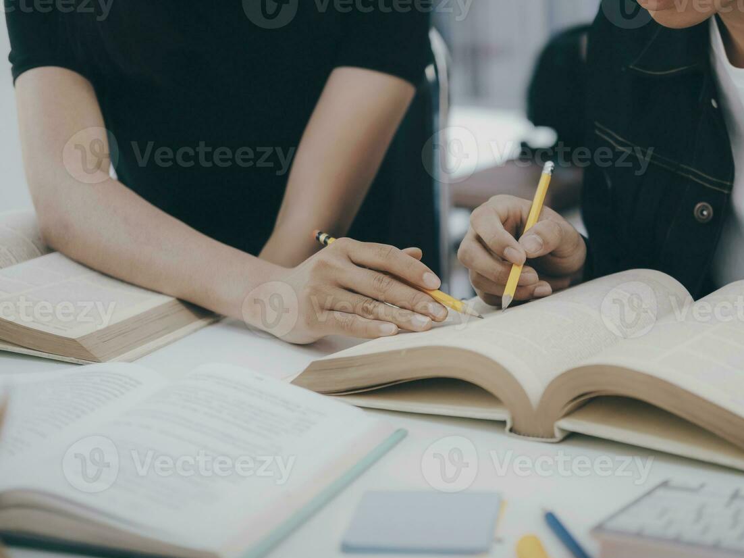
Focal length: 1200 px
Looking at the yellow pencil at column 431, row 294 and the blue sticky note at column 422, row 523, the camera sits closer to the blue sticky note.
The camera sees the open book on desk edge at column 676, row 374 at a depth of 63.8 centimeters.
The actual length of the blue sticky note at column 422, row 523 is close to 7.7 centimeters.
